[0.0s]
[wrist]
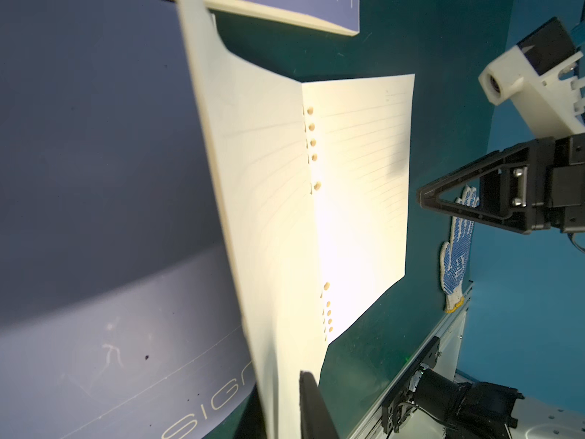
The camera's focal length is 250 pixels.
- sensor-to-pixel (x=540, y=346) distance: 54.3 cm
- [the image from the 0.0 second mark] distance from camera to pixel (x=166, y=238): 12.3 cm
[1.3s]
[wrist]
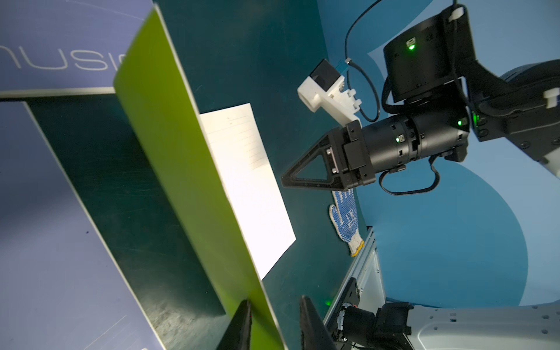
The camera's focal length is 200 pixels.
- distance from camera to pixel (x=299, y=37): 38.2 cm
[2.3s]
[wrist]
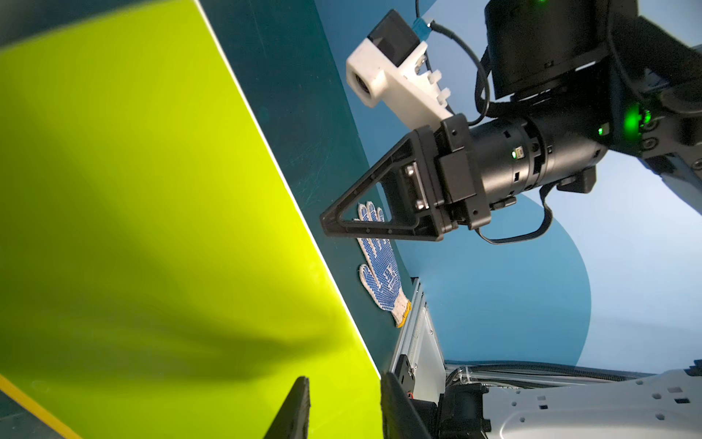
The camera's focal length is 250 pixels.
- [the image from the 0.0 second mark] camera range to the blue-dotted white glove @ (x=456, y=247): 44.2 cm
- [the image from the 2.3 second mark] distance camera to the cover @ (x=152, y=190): 6.3 cm
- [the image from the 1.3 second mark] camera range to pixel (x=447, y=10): 17.7 cm
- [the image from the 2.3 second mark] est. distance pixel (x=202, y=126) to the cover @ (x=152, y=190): 2.0 cm
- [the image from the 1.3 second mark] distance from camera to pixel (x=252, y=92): 27.9 cm
